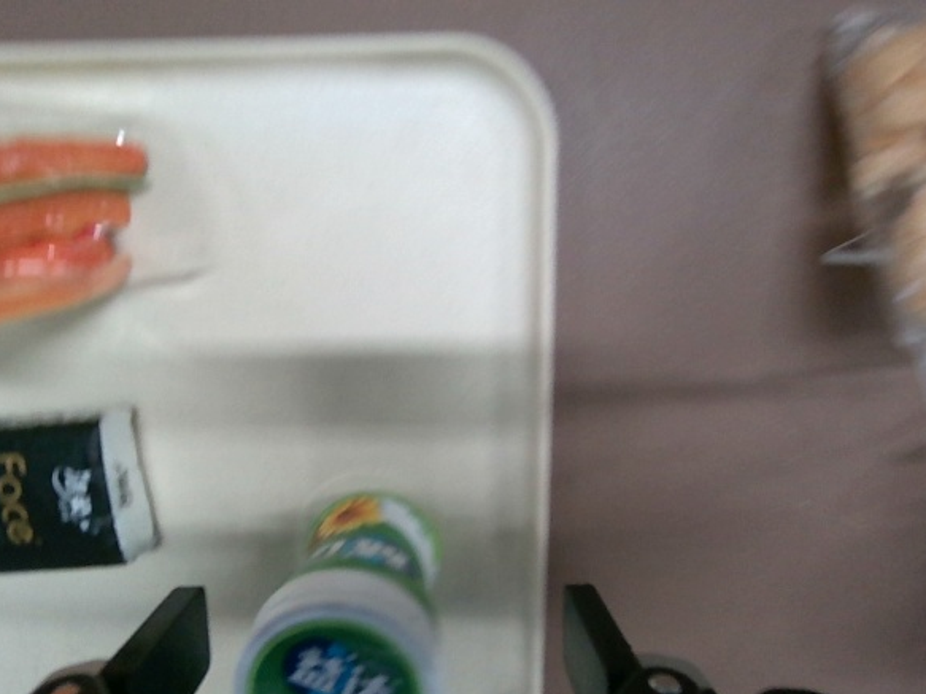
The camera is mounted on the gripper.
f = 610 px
Prompt: I need the offset from my fingertips to the green gum along my own left/right, up/down and forward/back axes.
Response: left by 0.4 in; down by 0.2 in; back by 0.5 in

Prompt: Does the TCP fall short of the cream tray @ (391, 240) after 7 in along its heading?
A. Yes
B. No
Response: B. No

Prompt: For the cream tray, give the up-or-down offset from the gripper's boresight in the wrist image.
A. down by 3.7 in
B. up by 3.7 in
Response: B. up by 3.7 in

